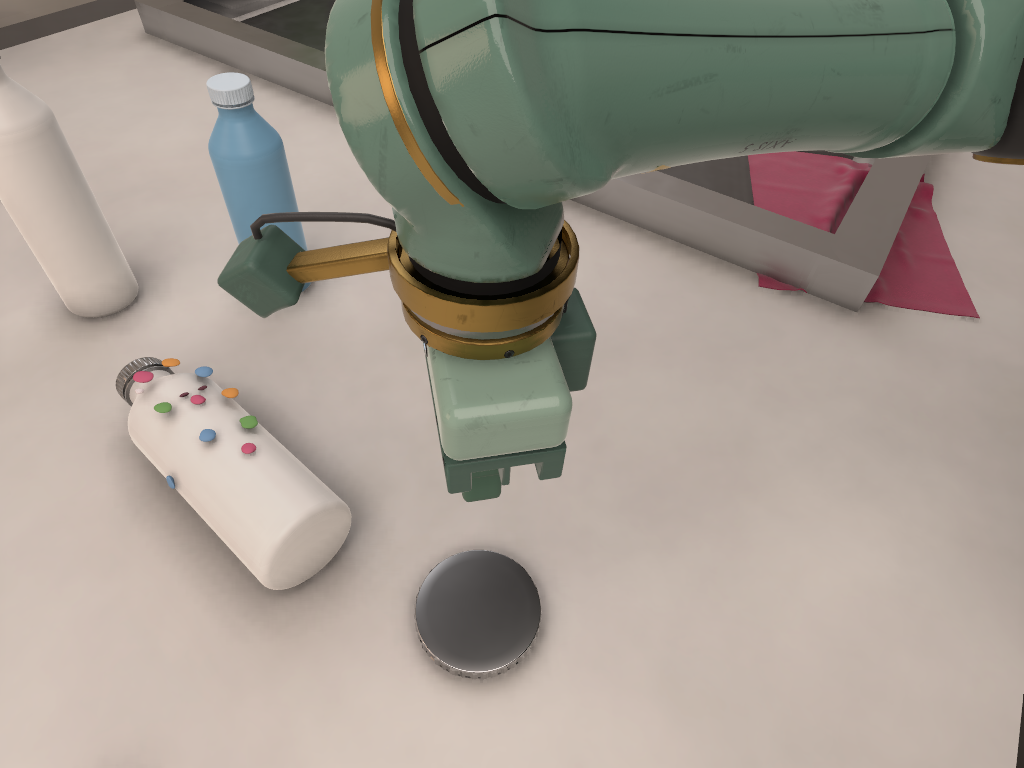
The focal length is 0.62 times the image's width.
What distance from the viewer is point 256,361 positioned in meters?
0.635

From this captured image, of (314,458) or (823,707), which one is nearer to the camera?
(823,707)

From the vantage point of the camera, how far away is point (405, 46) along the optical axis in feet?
0.534

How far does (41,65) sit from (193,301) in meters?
0.696

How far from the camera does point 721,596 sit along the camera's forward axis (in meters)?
0.496

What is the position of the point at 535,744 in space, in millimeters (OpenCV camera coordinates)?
(15, 237, 422)

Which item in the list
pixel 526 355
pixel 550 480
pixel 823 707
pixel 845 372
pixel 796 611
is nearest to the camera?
pixel 526 355

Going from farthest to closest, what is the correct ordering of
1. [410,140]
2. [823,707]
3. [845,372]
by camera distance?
[845,372]
[823,707]
[410,140]

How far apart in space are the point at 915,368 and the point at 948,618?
28.0 cm

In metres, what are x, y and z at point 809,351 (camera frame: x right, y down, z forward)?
(0.316, -0.034, 0.683)

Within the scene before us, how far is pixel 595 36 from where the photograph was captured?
0.552 feet

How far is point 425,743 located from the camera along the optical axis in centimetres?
41.9

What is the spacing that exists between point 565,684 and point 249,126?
20.79 inches

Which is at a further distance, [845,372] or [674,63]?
[845,372]

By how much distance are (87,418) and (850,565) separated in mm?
668

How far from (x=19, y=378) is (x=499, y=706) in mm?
535

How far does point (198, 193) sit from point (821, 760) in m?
0.876

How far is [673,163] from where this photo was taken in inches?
8.76

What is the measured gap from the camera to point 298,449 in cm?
56.8

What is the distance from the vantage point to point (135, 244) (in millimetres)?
748

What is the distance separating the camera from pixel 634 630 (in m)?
0.475

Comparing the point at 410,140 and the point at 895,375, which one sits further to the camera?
the point at 895,375

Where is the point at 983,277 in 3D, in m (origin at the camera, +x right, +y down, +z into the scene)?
(0.575, -0.130, 0.785)
